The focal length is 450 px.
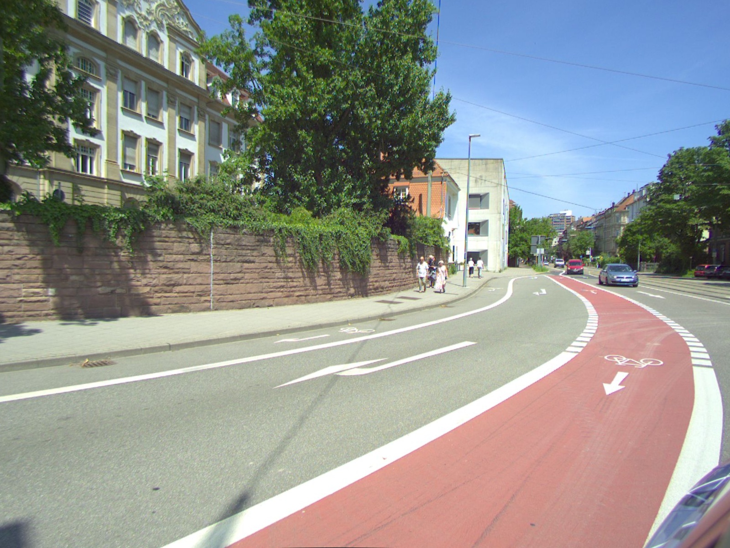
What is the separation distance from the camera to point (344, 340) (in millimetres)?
9014

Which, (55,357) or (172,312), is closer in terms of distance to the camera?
(55,357)

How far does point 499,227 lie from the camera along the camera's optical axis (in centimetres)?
5701

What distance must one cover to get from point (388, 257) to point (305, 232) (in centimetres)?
610

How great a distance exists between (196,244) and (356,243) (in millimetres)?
6466

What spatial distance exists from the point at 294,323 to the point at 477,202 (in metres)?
50.8

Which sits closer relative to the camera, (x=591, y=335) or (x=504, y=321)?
(x=591, y=335)

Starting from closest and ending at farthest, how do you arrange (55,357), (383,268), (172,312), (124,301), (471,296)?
(55,357) → (124,301) → (172,312) → (383,268) → (471,296)

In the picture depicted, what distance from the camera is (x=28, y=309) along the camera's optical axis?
9.43 meters

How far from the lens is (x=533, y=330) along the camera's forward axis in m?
10.6

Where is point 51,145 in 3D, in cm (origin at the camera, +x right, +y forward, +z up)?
(-687, 948, 270)

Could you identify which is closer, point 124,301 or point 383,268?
point 124,301

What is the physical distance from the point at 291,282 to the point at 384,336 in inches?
219

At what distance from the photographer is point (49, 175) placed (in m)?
26.5

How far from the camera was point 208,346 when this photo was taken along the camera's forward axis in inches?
326

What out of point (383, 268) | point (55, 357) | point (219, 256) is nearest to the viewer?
point (55, 357)

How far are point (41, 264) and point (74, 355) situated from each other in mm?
3922

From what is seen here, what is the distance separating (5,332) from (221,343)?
4039 mm

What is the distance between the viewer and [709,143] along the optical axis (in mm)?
46628

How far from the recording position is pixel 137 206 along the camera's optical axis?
11150mm

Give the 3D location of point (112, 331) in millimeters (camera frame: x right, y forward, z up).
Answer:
(-5051, 8769, -1105)

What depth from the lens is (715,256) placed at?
6973cm

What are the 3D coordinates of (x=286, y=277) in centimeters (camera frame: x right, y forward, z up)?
(-248, 1416, -10)
